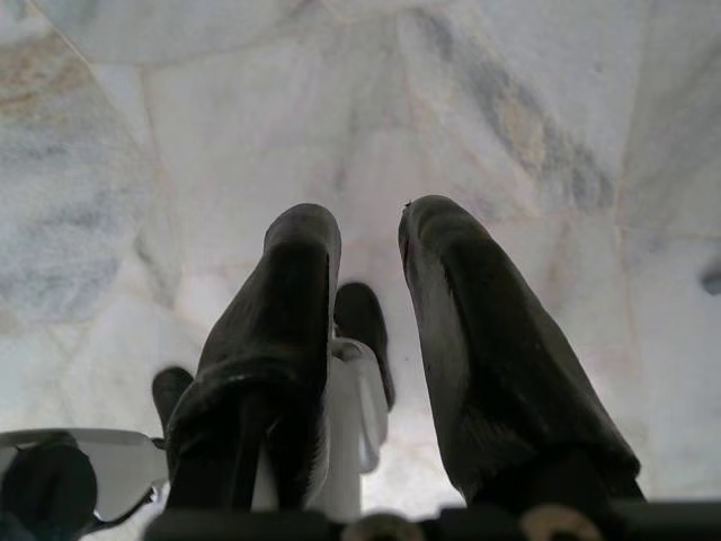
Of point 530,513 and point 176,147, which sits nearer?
point 530,513

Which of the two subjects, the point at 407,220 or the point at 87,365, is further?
the point at 87,365

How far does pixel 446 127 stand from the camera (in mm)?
648

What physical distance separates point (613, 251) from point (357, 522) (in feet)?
2.23

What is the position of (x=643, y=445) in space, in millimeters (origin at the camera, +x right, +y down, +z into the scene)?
(409, 258, 648)

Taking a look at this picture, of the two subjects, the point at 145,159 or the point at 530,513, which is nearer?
the point at 530,513

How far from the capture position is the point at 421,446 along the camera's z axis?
2.186 feet

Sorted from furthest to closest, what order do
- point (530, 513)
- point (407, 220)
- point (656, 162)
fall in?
point (656, 162), point (407, 220), point (530, 513)

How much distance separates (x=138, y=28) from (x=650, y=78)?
746mm

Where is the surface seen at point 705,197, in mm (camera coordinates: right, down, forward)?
(481, -94, 626)

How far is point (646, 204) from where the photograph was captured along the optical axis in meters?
0.63

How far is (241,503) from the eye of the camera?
7.2 cm

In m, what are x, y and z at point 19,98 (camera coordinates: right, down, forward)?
(-0.523, -0.258, 0.698)

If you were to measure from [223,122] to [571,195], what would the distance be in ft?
1.69

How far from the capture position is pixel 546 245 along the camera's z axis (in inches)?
25.34

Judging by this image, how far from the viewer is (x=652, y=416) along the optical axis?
0.65m

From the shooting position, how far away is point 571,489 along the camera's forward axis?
0.245 feet

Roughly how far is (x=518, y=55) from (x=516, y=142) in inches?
4.82

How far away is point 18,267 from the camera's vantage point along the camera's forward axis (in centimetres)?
70.5

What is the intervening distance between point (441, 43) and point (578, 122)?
0.735ft

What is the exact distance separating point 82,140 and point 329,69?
1.285 ft

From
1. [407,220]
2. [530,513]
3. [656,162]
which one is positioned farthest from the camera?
[656,162]

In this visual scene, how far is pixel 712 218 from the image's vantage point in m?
0.63
